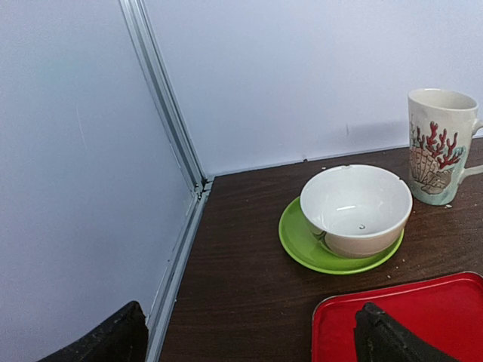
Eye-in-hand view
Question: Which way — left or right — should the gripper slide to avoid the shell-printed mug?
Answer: Left

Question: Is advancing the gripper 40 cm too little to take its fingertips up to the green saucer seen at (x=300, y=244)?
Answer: No

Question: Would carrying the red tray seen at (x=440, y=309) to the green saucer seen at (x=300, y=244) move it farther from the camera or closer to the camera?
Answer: Farther

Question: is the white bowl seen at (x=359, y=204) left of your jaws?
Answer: No

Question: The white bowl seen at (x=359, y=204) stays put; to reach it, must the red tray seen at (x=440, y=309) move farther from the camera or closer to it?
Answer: Farther

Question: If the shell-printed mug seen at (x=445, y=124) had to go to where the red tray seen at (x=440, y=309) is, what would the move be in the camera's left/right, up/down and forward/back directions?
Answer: 3.4 cm to the left / 18.4 cm down / 3.9 cm back

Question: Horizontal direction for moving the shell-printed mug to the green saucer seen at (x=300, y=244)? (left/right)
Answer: Left

